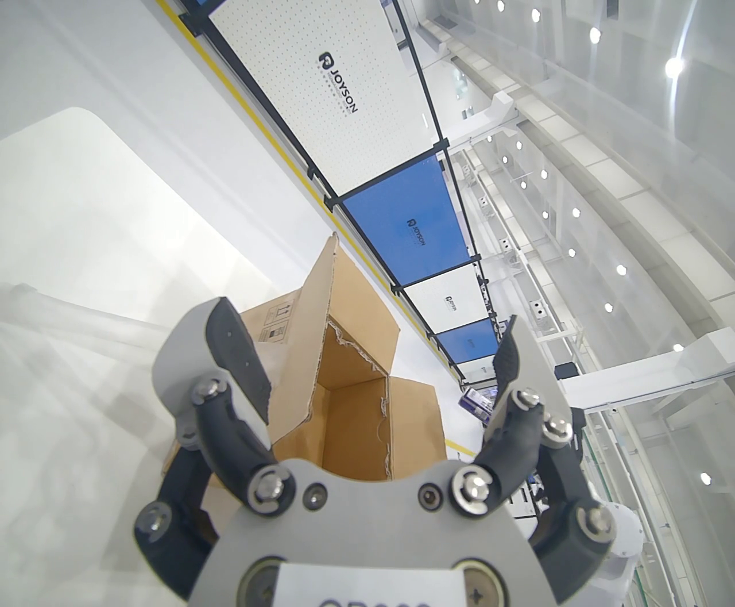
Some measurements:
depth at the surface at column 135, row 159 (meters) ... 0.40
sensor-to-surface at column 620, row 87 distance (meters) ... 3.96
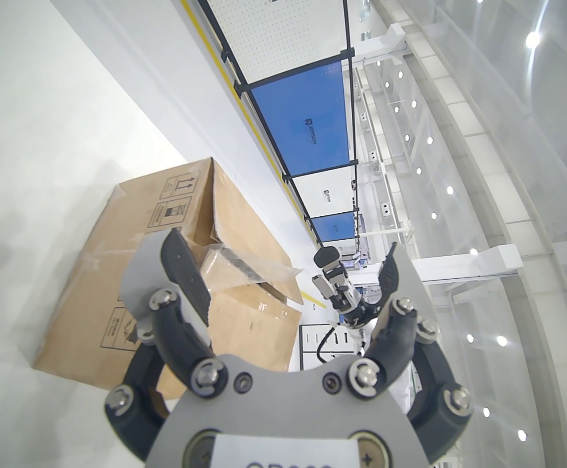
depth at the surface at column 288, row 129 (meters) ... 2.41
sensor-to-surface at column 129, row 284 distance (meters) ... 0.08
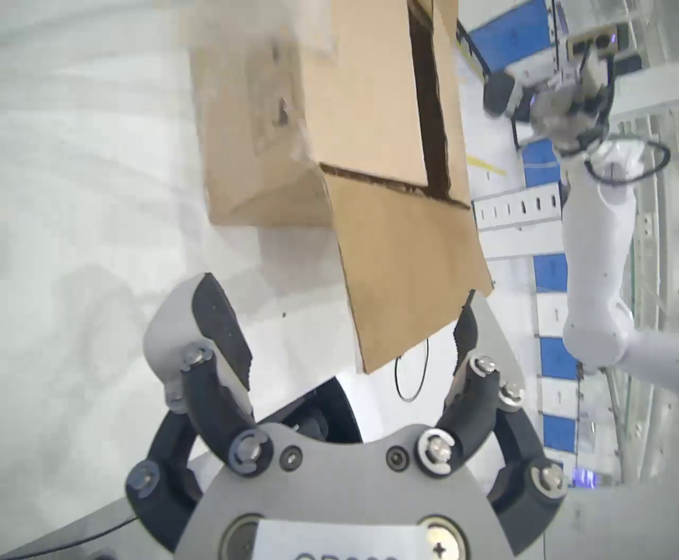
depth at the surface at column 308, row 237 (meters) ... 0.35
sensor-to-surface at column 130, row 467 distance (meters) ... 0.19
